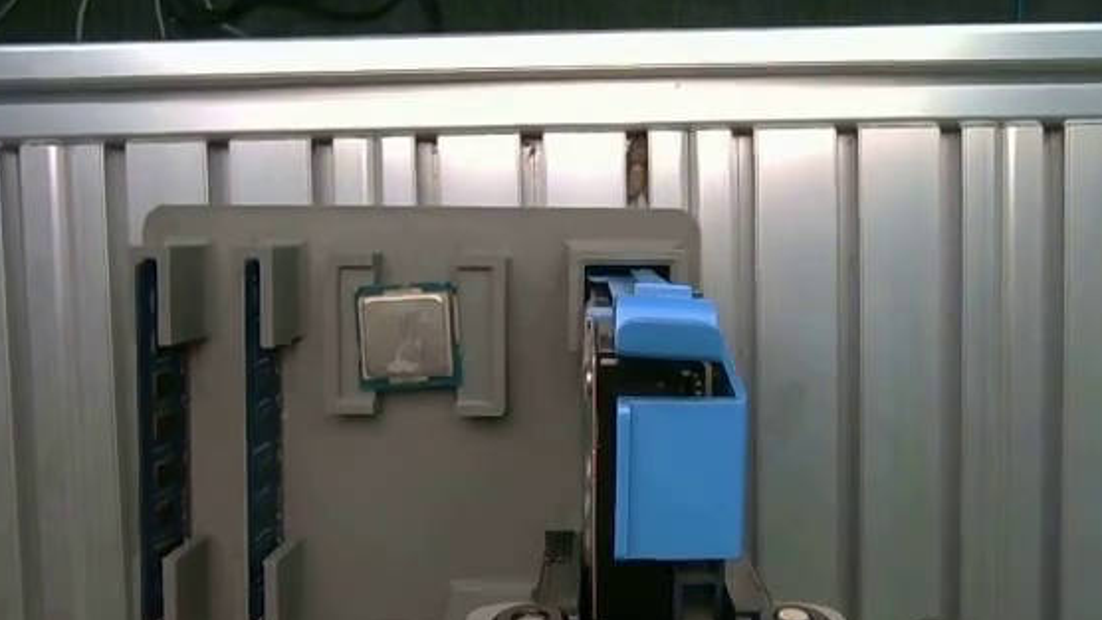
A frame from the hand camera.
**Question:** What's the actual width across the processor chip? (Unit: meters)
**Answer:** It's about 0.034m across.

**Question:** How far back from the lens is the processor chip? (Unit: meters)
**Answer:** 0.279m.

